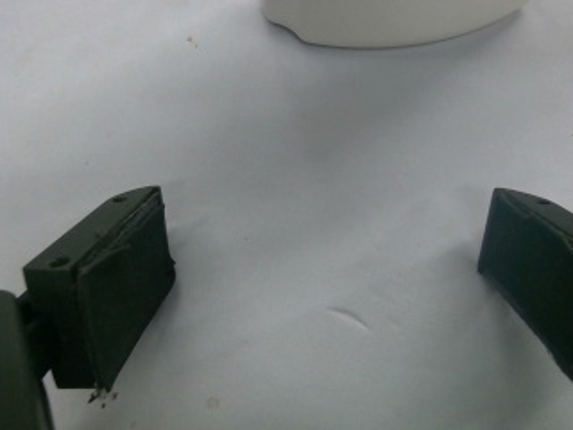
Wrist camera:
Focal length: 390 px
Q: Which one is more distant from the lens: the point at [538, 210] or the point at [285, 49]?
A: When the point at [538, 210] and the point at [285, 49] are compared by camera distance, the farther is the point at [285, 49].
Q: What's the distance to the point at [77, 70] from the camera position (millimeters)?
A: In camera coordinates, the point at [77, 70] has a depth of 132 mm.
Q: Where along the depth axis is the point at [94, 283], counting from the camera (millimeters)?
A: The estimated depth of the point at [94, 283] from the camera is 65 mm.
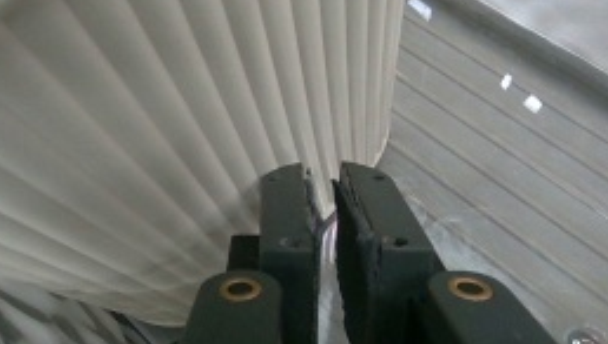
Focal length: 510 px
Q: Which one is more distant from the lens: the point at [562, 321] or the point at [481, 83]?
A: When the point at [562, 321] and the point at [481, 83] are compared by camera distance, the farther is the point at [481, 83].
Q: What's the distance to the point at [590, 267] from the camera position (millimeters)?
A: In camera coordinates, the point at [590, 267] has a depth of 142 mm.
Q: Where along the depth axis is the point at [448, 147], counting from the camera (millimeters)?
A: The estimated depth of the point at [448, 147] from the camera is 157 mm.
